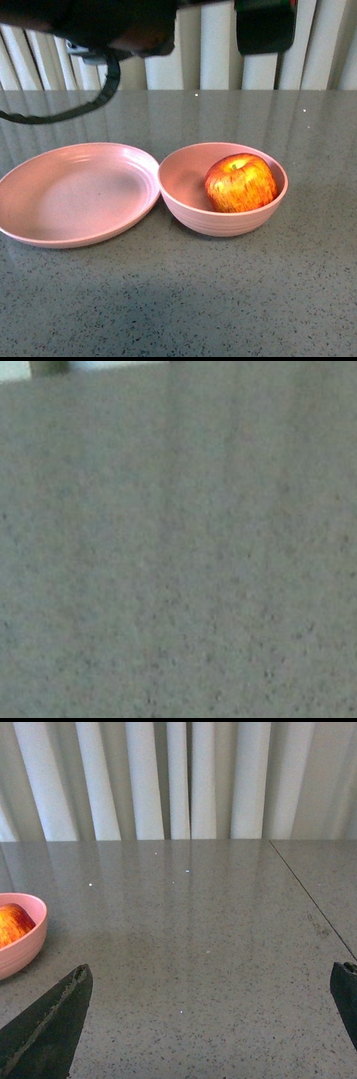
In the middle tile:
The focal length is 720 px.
In camera coordinates, the spot at pixel x=113, y=640 has a depth of 356 millimeters.
A straight line from the spot at pixel x=352, y=415 to the spot at pixel x=113, y=640 would be 283 millimeters long.
The spot at pixel x=52, y=361 and the spot at pixel x=156, y=553 are 218 millimeters apart.
Ranking the spot at pixel x=156, y=553 and the spot at pixel x=352, y=415 by depth, the farther comes out as the spot at pixel x=352, y=415.
The estimated depth of the spot at pixel x=320, y=617 from the camera is 375 millimeters.
Of the pair the spot at pixel x=52, y=361 and the spot at pixel x=23, y=472, the one farther out is the spot at pixel x=52, y=361.
The segment joining the spot at pixel x=320, y=617 and the spot at pixel x=34, y=492 has a length of 186 millimeters.
